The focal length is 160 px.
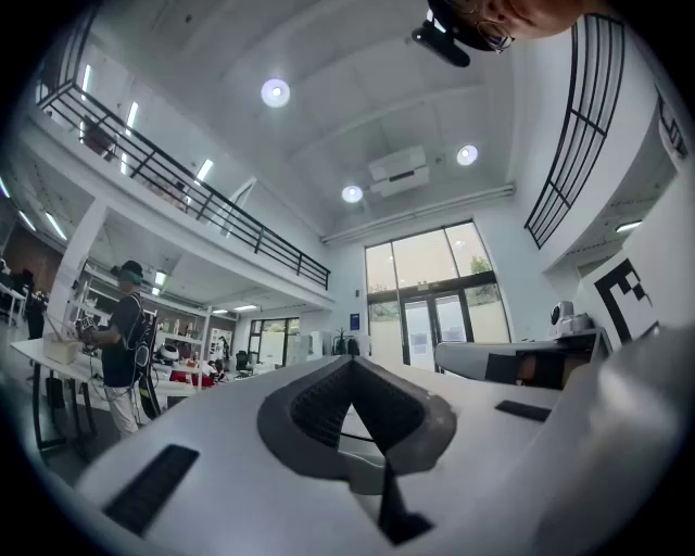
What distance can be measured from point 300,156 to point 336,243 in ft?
10.021

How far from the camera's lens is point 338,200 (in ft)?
17.025

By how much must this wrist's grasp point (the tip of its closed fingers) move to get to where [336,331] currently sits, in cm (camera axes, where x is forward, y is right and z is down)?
(438.9, -39.7, 156.9)

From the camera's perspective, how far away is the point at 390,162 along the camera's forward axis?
3446 millimetres

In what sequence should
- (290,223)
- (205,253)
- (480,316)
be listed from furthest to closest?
(290,223)
(480,316)
(205,253)

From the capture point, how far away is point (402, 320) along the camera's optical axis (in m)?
4.070

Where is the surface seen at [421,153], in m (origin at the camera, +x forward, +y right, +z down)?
(3.170, 1.706, -2.878)

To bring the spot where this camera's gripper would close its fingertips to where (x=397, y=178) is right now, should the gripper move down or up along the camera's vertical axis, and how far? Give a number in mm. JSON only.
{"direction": "up", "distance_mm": 2232}

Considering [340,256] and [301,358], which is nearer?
[301,358]

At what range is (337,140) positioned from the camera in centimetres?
354.4

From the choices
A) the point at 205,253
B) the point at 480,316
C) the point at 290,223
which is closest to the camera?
the point at 205,253

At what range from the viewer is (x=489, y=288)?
3.376 m

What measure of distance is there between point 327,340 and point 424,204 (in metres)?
4.849

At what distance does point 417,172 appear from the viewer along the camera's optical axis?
3.610 m

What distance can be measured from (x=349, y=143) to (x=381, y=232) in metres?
2.798

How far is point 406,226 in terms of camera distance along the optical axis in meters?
4.894

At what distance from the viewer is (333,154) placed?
387.3 centimetres

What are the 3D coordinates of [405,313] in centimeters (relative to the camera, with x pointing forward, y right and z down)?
(414.9, 147.8, 102.0)

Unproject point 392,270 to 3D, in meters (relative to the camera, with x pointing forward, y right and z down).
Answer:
(4.709, 1.255, -0.116)

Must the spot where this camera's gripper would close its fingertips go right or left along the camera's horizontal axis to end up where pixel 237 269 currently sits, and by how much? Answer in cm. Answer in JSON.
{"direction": "left", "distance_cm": 189.4}

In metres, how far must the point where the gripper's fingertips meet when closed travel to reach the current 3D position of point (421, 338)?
4.323

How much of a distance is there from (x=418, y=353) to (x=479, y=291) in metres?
2.181

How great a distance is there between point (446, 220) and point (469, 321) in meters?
2.974

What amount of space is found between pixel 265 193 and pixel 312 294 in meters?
2.870

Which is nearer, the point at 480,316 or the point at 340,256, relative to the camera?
the point at 480,316

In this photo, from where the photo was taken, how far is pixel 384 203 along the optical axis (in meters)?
5.043
